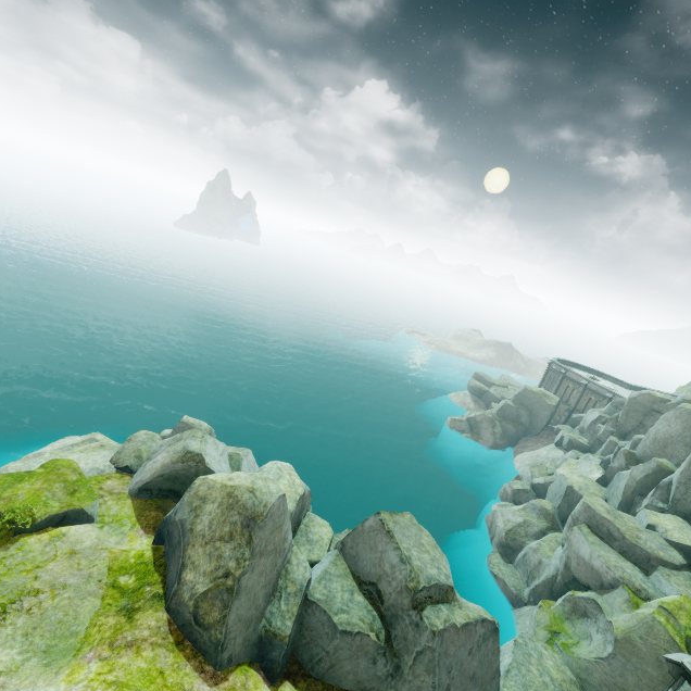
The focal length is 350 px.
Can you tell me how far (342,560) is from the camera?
1542 cm

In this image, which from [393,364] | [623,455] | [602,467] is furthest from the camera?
[393,364]

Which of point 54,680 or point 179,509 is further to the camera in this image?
point 179,509

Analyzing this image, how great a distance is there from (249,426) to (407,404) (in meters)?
30.1

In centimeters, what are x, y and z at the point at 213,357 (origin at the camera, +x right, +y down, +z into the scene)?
(-2614, 262, 6887)

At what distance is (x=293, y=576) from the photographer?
1350 centimetres

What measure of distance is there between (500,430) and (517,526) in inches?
778

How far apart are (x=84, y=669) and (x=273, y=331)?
72.1 metres

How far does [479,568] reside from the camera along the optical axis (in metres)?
27.0

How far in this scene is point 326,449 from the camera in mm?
57808

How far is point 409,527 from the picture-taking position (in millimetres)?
16029

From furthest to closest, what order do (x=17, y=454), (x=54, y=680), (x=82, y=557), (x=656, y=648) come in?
(x=17, y=454), (x=656, y=648), (x=82, y=557), (x=54, y=680)

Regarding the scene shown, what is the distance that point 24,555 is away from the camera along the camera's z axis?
11.5m

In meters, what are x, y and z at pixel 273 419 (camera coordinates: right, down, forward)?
(-9.92, 10.33, 47.76)

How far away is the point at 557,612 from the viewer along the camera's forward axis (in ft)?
62.9

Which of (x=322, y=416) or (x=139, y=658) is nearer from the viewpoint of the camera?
(x=139, y=658)

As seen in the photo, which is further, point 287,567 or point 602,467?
point 602,467

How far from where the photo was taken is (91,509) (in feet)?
45.7

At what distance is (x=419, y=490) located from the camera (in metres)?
46.1

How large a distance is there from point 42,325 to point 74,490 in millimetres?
60240

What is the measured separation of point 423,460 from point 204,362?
42.5 meters

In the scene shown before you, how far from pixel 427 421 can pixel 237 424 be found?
98.6 feet

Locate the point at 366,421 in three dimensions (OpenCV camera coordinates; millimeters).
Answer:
(3772, 13547, 61753)
